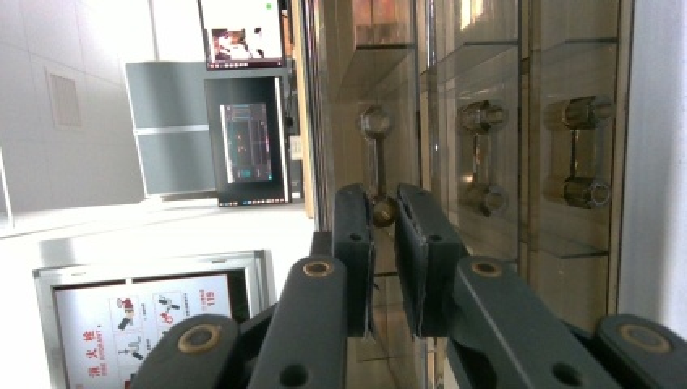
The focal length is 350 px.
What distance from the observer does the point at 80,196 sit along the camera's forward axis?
2422mm

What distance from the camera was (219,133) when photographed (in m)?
1.649

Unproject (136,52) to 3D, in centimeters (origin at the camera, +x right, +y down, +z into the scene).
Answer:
(-177.4, -122.0, 300.5)

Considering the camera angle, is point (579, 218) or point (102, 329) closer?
point (579, 218)

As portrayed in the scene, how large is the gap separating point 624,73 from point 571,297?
0.252 ft

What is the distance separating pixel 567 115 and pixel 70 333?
5.628ft

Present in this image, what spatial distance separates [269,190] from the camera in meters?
1.705

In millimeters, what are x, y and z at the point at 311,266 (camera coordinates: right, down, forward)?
(-7, 16, 77)

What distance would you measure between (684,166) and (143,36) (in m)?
3.676

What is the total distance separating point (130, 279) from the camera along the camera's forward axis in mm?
1300

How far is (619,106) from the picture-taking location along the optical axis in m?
0.114

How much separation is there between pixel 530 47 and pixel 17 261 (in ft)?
5.635

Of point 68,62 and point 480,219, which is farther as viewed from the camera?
point 68,62

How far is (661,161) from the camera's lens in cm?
10.5

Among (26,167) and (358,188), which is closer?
(358,188)

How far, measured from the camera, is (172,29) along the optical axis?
9.837 ft

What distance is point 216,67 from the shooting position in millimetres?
1543

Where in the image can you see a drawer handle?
(375, 166)
